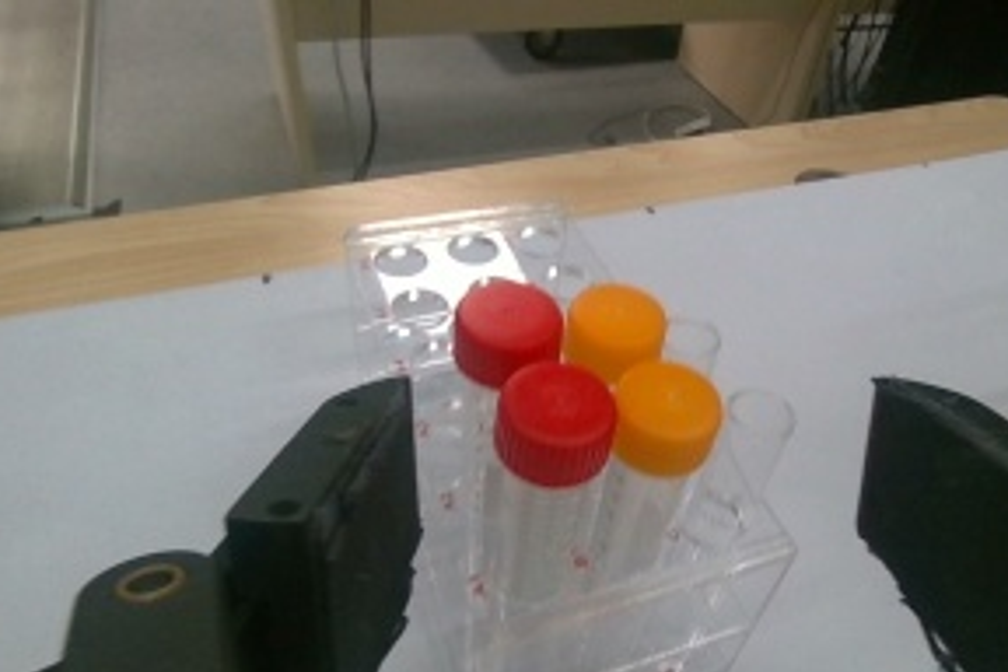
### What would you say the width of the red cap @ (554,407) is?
Around 1.9 centimetres.

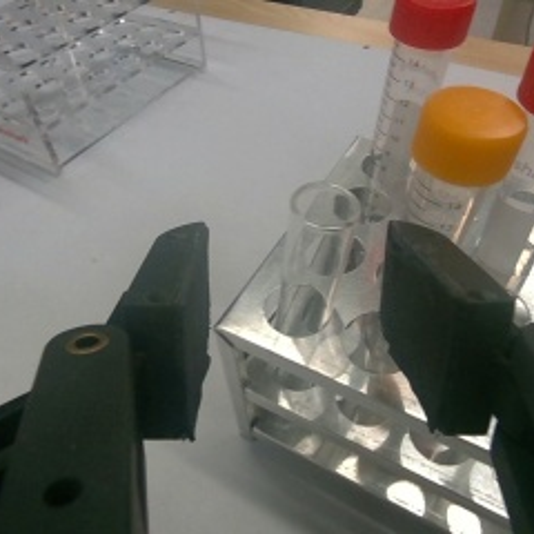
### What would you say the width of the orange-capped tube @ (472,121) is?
Around 1.9 centimetres.

